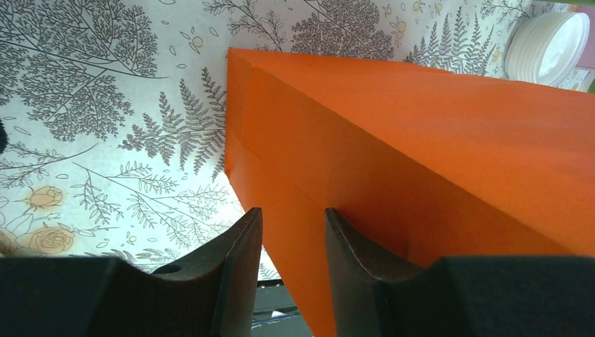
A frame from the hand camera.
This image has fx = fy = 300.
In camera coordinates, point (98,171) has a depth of 0.231 metres.
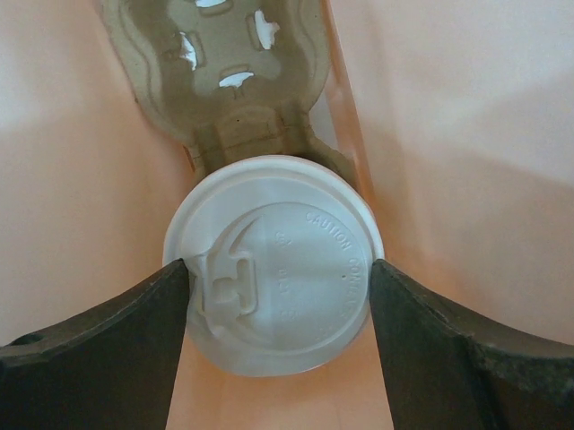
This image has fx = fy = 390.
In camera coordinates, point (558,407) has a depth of 0.052 metres.
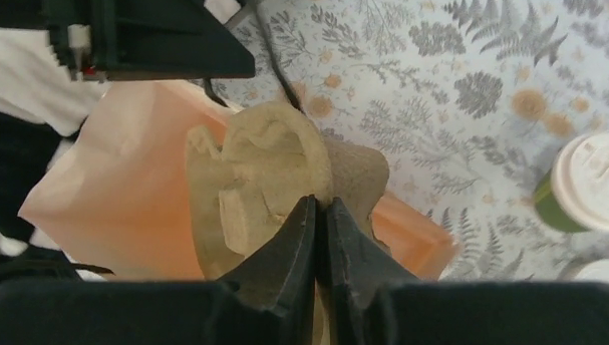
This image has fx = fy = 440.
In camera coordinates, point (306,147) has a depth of 0.142 metres.
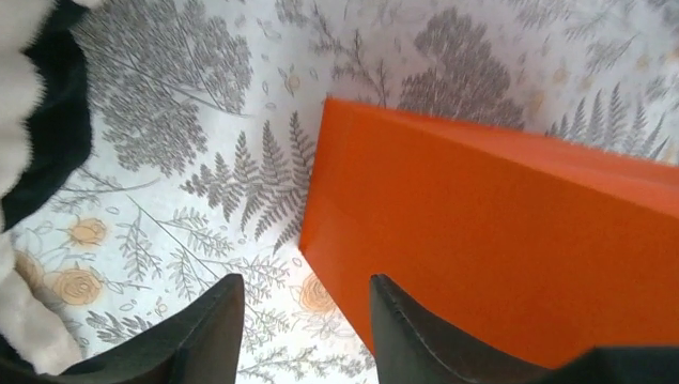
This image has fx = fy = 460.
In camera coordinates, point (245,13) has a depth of 0.278 metres.
